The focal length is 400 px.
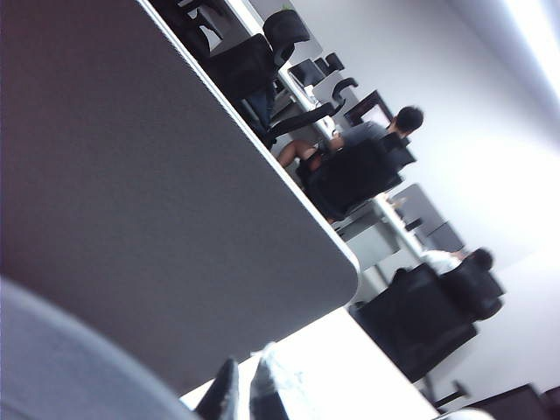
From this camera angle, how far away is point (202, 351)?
0.420m

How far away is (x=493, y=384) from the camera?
3456 millimetres

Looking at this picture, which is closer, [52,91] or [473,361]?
[52,91]

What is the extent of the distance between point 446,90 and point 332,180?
1.812m

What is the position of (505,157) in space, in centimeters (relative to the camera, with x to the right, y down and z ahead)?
(217.3, -51.1, 394.7)

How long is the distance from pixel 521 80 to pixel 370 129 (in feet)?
6.335

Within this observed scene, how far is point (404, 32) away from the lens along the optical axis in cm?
409.3

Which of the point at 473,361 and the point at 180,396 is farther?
the point at 473,361

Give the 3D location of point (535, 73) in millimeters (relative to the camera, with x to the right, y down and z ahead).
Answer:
(2402, -1292, 3821)

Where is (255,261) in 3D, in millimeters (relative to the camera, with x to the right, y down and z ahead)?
(-27, 48, 363)

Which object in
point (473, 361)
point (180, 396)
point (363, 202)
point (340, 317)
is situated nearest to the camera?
point (180, 396)

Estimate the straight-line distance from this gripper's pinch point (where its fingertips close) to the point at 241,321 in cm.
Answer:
31.2

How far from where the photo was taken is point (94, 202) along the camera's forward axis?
357mm

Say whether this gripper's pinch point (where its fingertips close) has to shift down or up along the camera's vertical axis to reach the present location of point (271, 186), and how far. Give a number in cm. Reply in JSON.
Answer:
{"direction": "up", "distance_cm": 5.5}

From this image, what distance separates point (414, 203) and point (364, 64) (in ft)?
5.060

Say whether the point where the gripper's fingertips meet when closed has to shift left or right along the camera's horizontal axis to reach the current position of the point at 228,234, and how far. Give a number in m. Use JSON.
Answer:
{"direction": "left", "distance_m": 0.041}

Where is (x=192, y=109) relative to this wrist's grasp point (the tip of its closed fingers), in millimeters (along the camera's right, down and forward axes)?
(-63, -114, 214)

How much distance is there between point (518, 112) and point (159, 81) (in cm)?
438.2

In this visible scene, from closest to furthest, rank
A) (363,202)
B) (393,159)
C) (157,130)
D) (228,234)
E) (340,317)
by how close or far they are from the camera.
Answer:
(157,130) → (228,234) → (340,317) → (393,159) → (363,202)

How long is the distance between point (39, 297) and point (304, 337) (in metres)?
0.656

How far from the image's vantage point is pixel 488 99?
12.977 ft

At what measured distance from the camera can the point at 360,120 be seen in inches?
144.38

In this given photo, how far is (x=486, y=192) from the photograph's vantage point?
400.0cm

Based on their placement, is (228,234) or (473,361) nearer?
(228,234)

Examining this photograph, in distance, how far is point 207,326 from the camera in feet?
1.327

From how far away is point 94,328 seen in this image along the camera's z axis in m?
0.422

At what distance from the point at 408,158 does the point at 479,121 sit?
147.6cm
